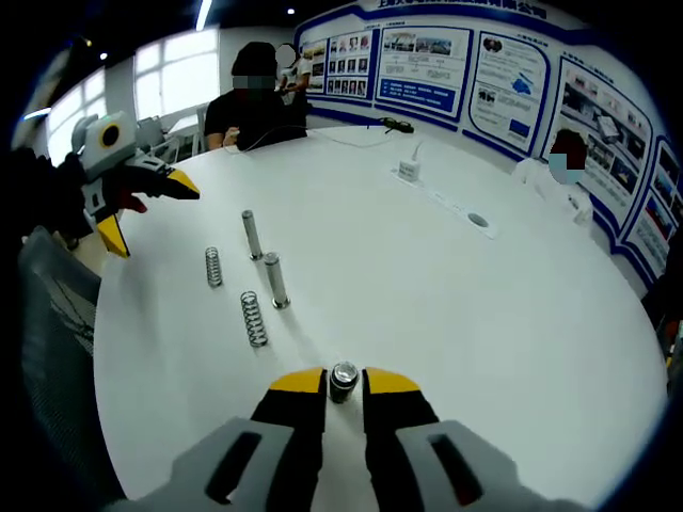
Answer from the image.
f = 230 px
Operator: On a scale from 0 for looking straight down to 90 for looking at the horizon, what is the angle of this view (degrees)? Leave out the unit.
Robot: 47
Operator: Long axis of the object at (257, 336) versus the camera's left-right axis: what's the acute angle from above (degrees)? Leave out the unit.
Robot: 65
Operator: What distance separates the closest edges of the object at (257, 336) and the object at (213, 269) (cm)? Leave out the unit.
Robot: 3.1
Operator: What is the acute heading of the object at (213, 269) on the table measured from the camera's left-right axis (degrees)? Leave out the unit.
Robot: 60
